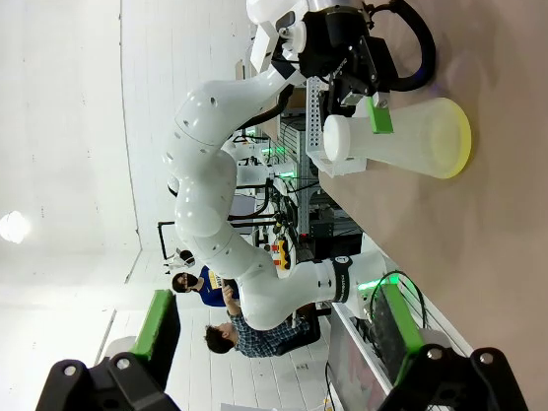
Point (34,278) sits 3.99 meters from the camera.
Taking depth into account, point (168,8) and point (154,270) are 3.46 meters apart.
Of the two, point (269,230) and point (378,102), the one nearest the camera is point (378,102).
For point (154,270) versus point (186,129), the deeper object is point (154,270).
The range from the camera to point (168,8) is 4.03 meters.
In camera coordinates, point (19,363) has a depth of 2.59 meters.
